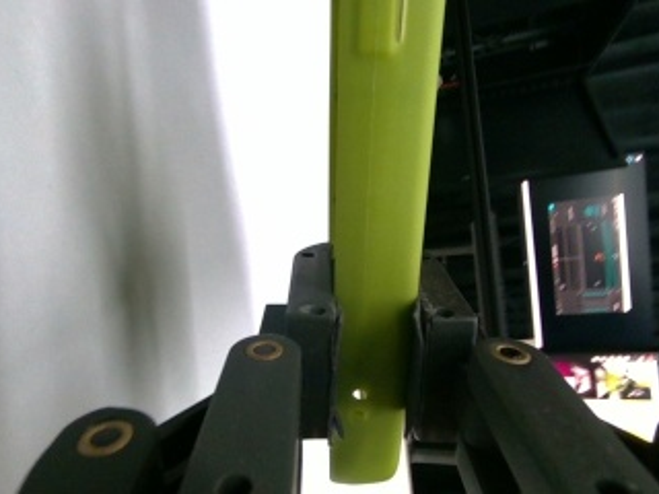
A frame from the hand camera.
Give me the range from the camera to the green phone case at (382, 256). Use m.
0.078 meters
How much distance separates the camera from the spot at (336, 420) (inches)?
3.4 inches
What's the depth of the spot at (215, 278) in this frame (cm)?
17.3 centimeters
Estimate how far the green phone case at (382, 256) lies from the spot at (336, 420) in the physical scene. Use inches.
1.3 inches
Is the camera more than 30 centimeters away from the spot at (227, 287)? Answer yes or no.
No
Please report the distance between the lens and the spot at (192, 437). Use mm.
65 millimeters
